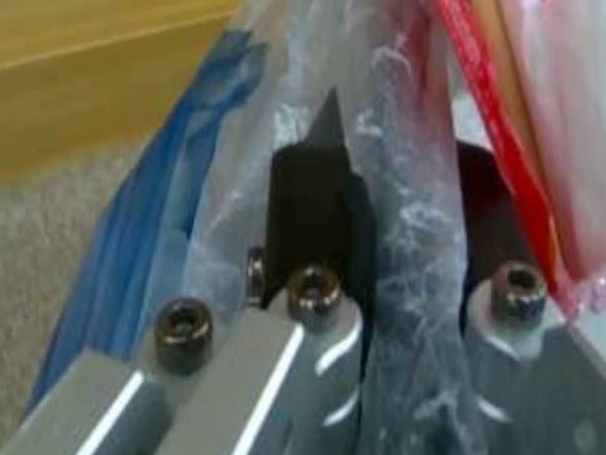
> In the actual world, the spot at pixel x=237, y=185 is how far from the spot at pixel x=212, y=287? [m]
0.017
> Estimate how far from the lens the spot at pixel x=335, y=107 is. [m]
0.131
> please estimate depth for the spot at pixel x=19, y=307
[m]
0.439
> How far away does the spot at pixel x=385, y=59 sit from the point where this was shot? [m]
0.134
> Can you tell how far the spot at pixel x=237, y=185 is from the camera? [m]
0.140
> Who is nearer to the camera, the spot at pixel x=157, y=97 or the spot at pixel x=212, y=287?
spot at pixel x=212, y=287
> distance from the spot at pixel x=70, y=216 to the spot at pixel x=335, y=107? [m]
0.398
